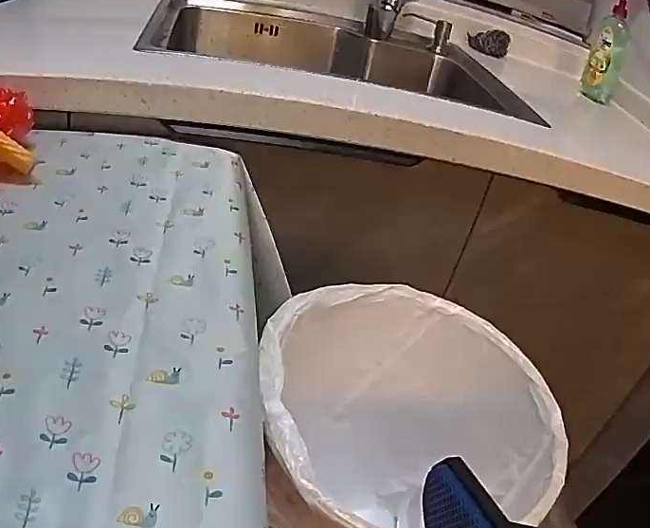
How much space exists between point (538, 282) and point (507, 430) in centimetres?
39.9

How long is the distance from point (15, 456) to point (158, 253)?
0.683ft

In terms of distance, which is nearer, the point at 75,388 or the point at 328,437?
the point at 75,388

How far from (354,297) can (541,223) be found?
0.393 m

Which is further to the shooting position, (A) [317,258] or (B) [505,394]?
(A) [317,258]

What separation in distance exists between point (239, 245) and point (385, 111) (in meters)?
0.267

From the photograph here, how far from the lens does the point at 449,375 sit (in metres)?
0.526

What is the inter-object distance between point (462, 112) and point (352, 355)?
0.364 m

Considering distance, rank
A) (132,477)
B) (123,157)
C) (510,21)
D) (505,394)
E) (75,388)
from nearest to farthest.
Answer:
(132,477) → (75,388) → (505,394) → (123,157) → (510,21)

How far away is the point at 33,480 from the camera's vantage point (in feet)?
0.847

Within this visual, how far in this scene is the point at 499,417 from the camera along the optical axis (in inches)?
19.24

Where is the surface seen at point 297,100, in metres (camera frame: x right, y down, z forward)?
(-0.025, -0.173, 0.609)

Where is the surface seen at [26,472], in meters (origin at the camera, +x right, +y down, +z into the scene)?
(-0.150, 0.108, 0.260)

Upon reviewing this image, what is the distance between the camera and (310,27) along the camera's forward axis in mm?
1034

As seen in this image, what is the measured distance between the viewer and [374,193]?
0.706 meters

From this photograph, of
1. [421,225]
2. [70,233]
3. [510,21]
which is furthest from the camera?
[510,21]

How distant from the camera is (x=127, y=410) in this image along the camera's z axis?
312 mm

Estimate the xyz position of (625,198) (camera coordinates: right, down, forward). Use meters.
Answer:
(0.423, -0.094, 0.738)

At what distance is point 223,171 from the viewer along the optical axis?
576 millimetres

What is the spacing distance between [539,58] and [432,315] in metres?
0.941

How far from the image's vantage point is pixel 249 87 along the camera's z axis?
607mm

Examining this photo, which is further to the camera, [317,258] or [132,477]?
[317,258]

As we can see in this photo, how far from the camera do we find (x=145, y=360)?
1.141 ft
